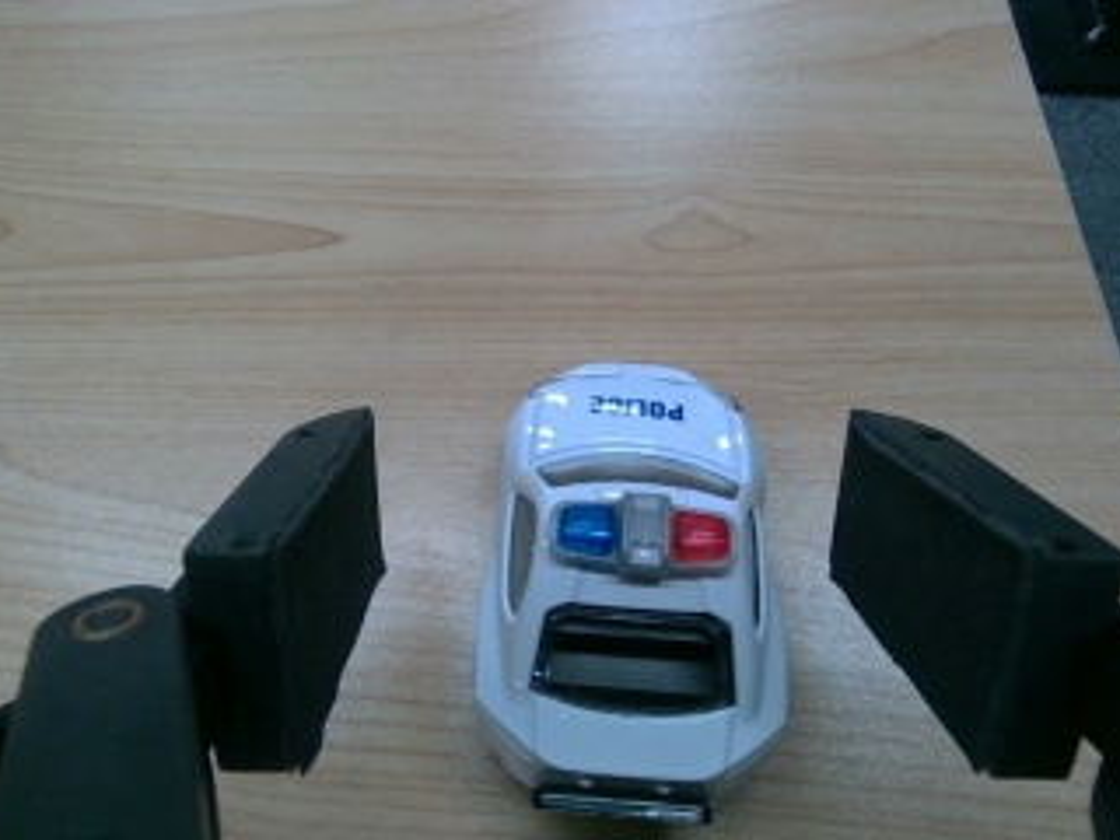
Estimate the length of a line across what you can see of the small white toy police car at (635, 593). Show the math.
Physical size ≈ 3.8 cm
Opposite edges: (484, 593), (775, 593)
Apparent size = 775 − 484 = 291 px
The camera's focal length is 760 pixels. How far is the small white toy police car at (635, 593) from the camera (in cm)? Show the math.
Distance = focal length × physical size / apparent size = 760 × 3.8 / 291 = 9.9 cm
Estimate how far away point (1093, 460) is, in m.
0.133
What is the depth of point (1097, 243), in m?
0.944
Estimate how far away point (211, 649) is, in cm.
6.8
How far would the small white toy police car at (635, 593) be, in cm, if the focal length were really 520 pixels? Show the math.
Distance = focal length × physical size / apparent size = 520 × 3.8 / 291 = 6.8 cm
